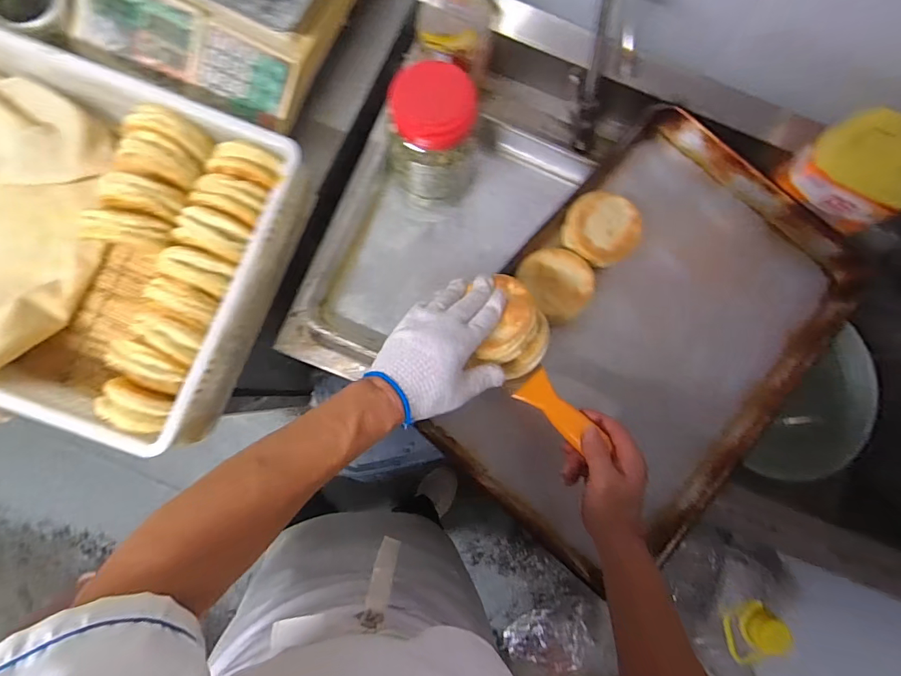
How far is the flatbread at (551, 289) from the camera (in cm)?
62.1
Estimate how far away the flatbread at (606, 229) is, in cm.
62.1
